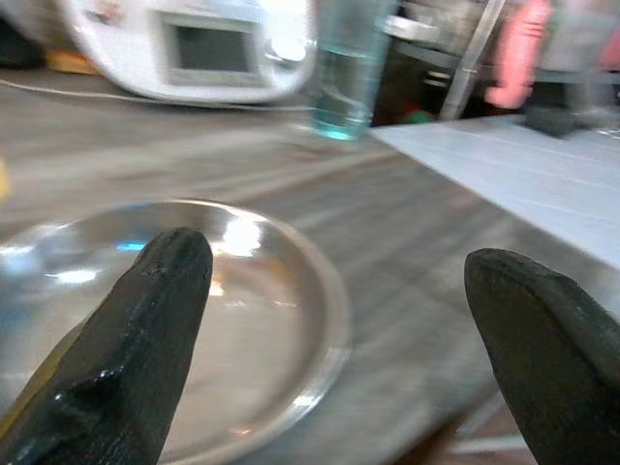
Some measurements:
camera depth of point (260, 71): 49.3 cm
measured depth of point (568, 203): 51.6 cm
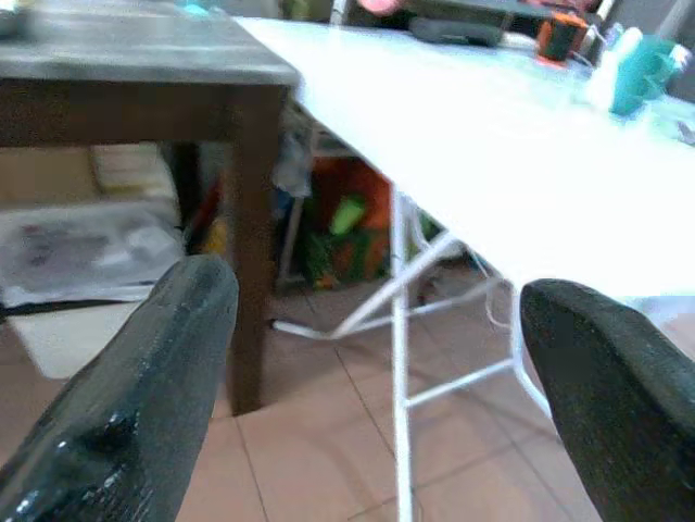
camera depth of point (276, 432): 89.0 cm
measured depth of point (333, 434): 90.7 cm
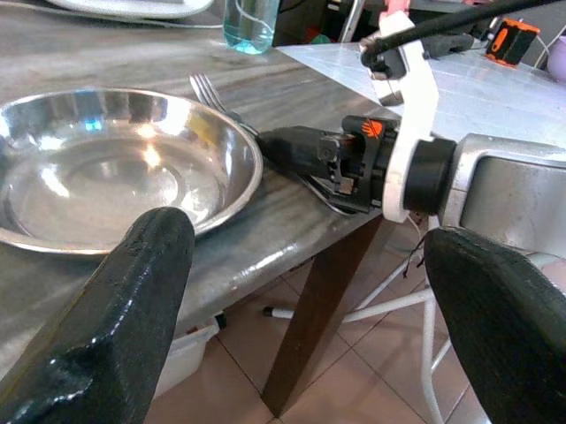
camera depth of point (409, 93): 20.3 cm
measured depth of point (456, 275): 8.4 cm
